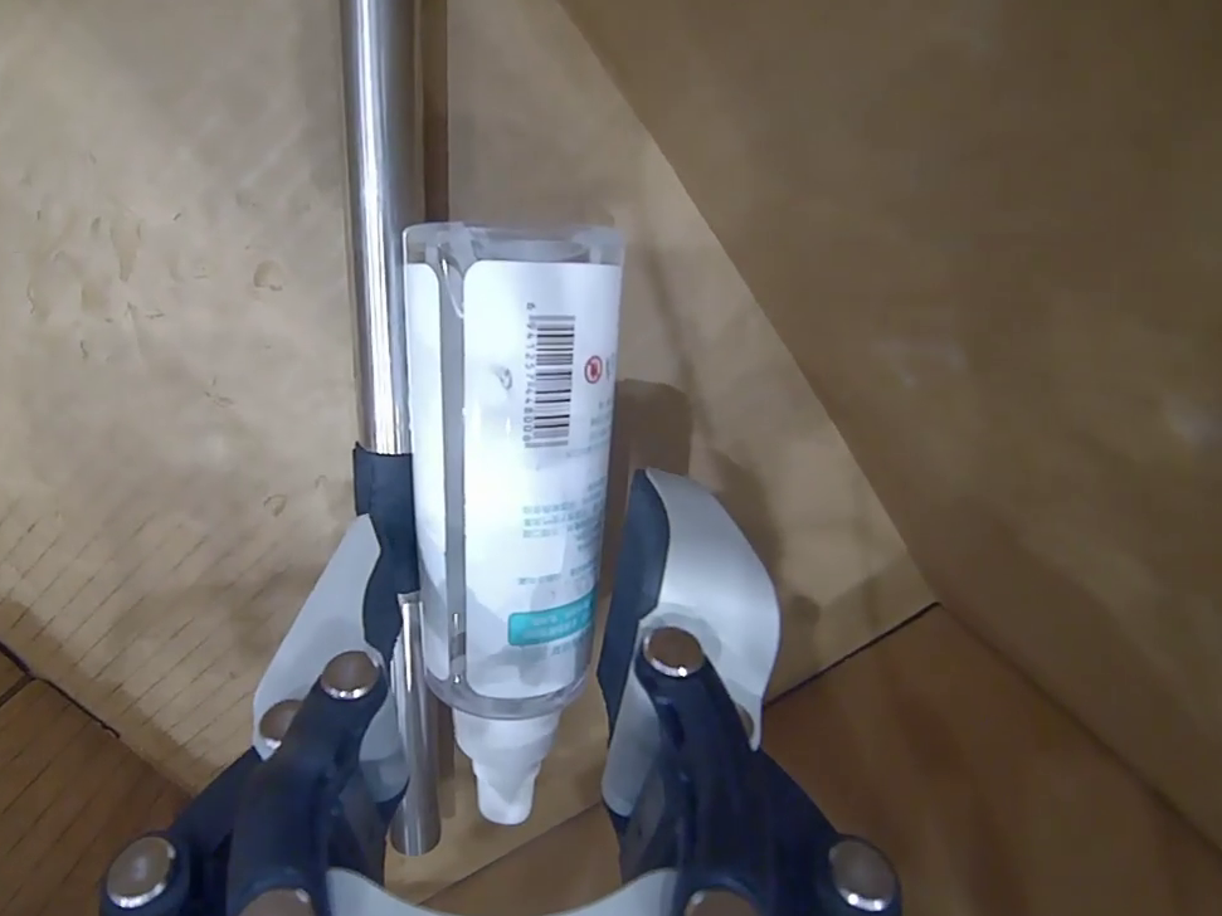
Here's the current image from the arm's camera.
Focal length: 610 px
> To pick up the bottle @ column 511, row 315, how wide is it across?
Just about 3.7 cm.
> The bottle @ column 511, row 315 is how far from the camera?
9.9 cm, roughly.
